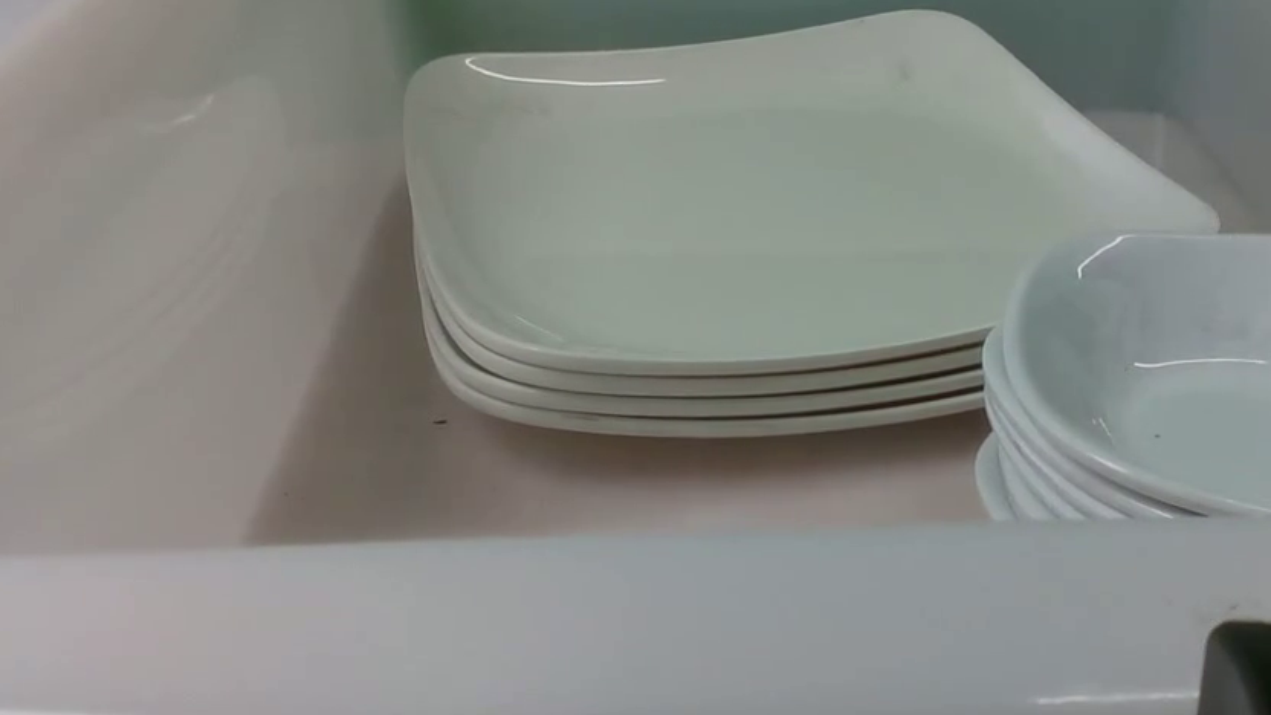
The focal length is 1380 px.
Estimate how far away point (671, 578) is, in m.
0.136
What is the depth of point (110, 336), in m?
0.317
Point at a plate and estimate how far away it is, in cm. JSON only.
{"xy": [770, 202], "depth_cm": 48.2}
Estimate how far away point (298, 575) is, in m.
0.138
